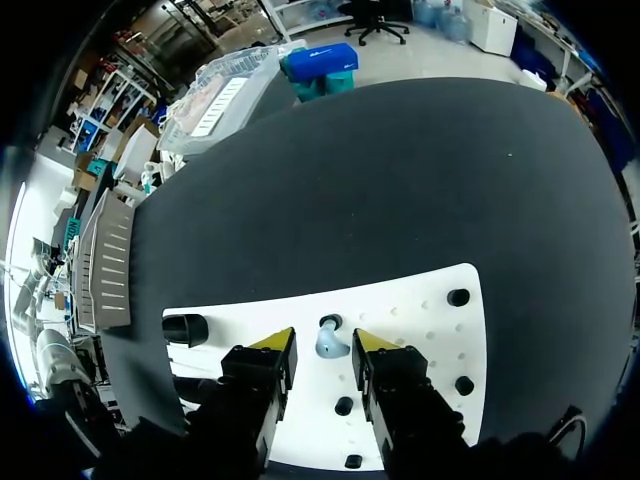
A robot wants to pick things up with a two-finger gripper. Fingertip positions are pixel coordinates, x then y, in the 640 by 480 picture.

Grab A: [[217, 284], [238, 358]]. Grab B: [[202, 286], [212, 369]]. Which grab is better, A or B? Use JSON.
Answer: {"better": "B", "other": "misses"}

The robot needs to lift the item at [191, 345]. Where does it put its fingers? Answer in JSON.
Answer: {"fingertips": [[207, 294], [209, 362]]}

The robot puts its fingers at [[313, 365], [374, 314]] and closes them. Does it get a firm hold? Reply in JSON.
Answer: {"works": true}

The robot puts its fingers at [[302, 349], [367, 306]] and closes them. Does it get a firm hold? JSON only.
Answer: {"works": true}

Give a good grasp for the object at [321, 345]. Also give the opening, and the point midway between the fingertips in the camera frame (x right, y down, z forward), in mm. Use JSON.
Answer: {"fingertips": [[312, 348], [360, 316]], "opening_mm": 37, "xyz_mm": [7, 50, 121]}

